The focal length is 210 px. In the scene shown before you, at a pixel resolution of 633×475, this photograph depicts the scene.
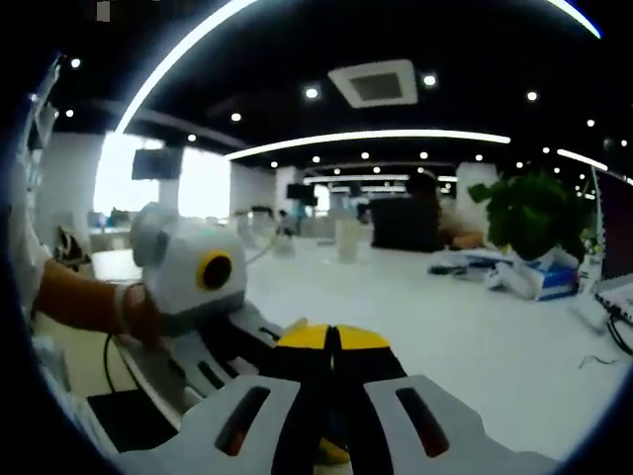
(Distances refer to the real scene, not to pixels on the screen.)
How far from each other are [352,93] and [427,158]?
371.8 cm

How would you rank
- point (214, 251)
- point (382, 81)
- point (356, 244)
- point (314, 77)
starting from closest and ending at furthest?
point (214, 251)
point (356, 244)
point (382, 81)
point (314, 77)

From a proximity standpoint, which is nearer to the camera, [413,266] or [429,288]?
[429,288]

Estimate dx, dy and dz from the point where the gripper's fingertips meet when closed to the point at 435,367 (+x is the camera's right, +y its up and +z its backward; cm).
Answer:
(9.1, -7.6, -2.2)

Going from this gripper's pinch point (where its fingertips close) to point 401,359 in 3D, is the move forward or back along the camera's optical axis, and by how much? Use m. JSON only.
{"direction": "forward", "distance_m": 0.044}

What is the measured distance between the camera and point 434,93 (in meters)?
2.51

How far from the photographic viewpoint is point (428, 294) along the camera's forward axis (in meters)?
0.35

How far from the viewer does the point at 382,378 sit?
6.3cm

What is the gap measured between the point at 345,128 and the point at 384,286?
454.9 cm

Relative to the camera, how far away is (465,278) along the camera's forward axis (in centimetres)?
42.2

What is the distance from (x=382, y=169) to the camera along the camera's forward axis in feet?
17.75

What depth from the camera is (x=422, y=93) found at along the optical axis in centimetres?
260.3

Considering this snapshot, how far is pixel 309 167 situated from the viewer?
5.97m

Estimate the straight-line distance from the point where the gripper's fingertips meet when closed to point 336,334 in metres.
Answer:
0.03

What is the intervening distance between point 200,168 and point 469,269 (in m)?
5.49

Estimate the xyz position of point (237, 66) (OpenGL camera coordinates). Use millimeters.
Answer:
(-1261, 2260, -2041)

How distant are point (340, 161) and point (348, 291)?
569.2cm

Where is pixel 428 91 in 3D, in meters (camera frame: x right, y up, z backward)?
(1.569, 2.186, -2.506)

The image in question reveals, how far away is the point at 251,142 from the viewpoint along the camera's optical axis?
16.357ft

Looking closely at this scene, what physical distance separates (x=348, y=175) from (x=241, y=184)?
3.04 meters

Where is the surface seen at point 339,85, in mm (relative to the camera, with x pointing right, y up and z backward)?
(144, 1966, -2368)

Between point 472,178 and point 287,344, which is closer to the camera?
point 287,344

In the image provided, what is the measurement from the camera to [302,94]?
295.2cm

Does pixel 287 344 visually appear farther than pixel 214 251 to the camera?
No

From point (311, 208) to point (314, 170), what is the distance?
1.82 m

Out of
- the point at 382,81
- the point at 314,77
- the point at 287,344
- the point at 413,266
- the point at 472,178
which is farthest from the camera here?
the point at 472,178

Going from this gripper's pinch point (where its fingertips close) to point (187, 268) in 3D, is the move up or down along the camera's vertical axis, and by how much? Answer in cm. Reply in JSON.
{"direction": "up", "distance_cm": 3.3}
